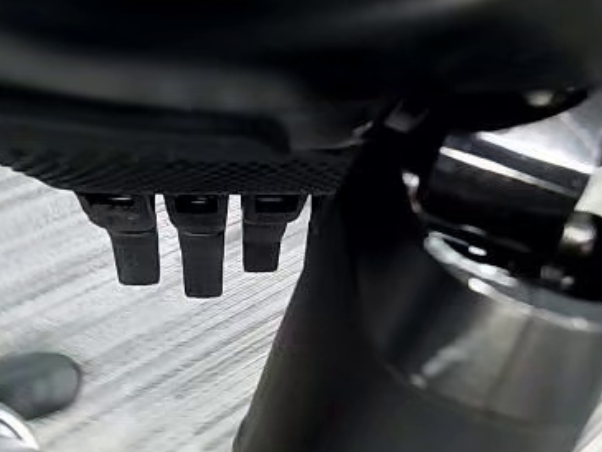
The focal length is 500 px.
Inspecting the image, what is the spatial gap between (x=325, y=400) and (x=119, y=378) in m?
0.546

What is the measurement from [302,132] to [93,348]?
545 mm

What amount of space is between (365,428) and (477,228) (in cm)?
2.8

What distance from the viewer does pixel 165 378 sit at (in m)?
0.570

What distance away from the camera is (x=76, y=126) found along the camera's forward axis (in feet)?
0.195

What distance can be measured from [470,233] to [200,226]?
3.26 inches

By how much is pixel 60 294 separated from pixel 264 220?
19.11 inches

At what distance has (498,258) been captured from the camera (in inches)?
2.47

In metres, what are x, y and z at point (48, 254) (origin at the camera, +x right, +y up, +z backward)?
(-0.272, -0.031, -0.520)

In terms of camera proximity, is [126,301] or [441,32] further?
[126,301]

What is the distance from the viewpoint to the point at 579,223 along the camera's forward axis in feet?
0.212

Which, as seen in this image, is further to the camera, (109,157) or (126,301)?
(126,301)

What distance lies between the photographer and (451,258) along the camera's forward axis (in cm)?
5.6

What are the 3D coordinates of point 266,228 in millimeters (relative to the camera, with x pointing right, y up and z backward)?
(-9, -1, -123)

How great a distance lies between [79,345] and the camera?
0.530 metres

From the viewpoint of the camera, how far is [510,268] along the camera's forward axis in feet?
0.200

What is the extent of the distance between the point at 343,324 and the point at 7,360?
0.552m

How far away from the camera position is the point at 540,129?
0.203 ft

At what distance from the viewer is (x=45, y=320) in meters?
0.516

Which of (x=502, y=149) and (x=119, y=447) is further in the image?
(x=119, y=447)

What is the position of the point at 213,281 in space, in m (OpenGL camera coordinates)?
(-0.031, -0.019, -0.173)
